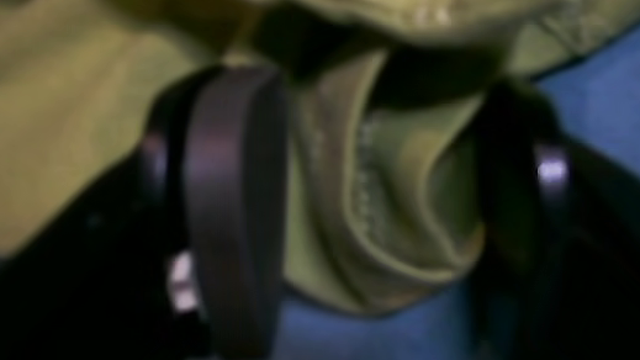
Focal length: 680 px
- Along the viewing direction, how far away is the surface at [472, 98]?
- 102 mm.
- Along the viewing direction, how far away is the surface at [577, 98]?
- 101 mm.
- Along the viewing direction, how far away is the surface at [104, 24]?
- 145 mm.
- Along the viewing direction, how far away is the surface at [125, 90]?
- 140 mm.
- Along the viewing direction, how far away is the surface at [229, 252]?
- 89 mm.
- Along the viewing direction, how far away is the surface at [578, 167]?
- 84 mm.
